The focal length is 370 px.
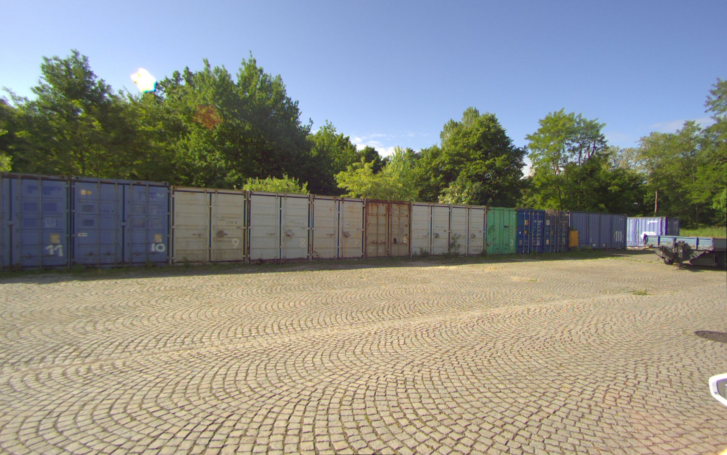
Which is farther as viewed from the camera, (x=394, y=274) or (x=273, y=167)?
(x=273, y=167)

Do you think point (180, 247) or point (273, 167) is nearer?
point (180, 247)

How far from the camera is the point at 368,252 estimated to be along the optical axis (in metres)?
16.0

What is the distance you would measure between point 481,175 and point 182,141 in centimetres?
3103

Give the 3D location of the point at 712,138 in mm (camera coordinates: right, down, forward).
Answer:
(37346, -9490, 40215)

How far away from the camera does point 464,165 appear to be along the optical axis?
41332 millimetres

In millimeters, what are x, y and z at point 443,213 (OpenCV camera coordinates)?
(3746, -775, 18193)

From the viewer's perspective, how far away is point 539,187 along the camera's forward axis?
45000 mm

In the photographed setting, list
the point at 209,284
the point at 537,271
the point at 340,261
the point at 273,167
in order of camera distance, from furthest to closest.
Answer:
the point at 273,167 > the point at 340,261 > the point at 537,271 > the point at 209,284

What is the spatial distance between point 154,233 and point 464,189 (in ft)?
106

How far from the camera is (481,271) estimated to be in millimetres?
13085

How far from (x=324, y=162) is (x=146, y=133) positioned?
15645 mm

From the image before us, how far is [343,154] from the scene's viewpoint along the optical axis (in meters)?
42.4

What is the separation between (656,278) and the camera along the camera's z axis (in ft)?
41.7

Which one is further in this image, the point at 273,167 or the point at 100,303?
the point at 273,167

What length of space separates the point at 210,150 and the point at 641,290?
2992 cm

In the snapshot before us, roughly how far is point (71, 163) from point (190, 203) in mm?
22907

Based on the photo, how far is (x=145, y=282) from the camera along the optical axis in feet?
29.4

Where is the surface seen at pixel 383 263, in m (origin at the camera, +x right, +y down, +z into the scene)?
(0.65, 1.24, 14.50)

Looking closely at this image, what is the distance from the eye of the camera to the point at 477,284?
33.2 feet

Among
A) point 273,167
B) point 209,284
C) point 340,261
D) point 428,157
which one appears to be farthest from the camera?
point 428,157

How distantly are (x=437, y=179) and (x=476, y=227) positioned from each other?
88.1ft

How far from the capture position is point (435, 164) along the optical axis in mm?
46551
